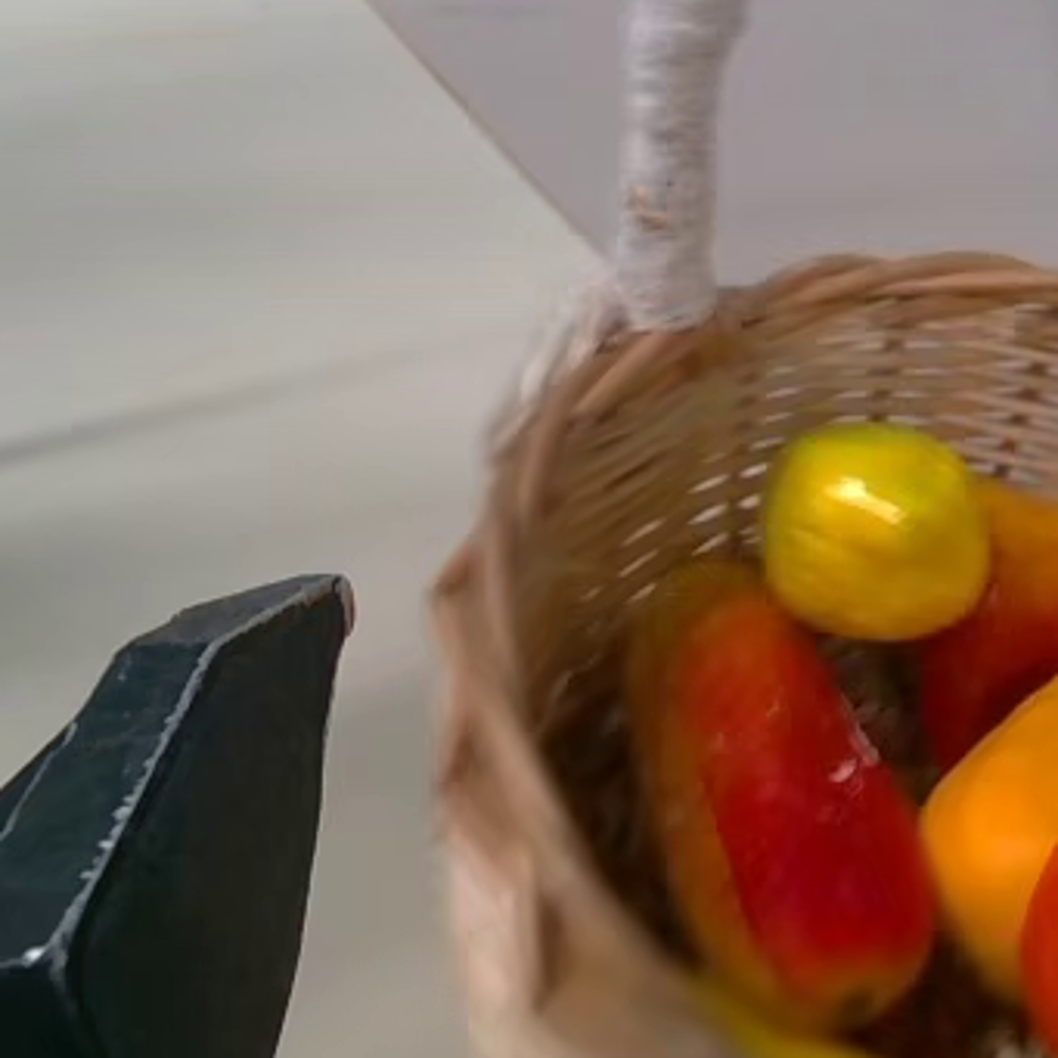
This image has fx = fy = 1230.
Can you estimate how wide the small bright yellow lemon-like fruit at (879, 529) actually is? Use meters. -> 0.047 meters
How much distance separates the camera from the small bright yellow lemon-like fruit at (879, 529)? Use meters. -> 0.249 meters
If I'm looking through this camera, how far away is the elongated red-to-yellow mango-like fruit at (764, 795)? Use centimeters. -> 21.7 centimeters
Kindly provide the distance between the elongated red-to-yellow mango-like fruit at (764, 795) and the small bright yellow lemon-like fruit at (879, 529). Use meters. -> 0.062 meters
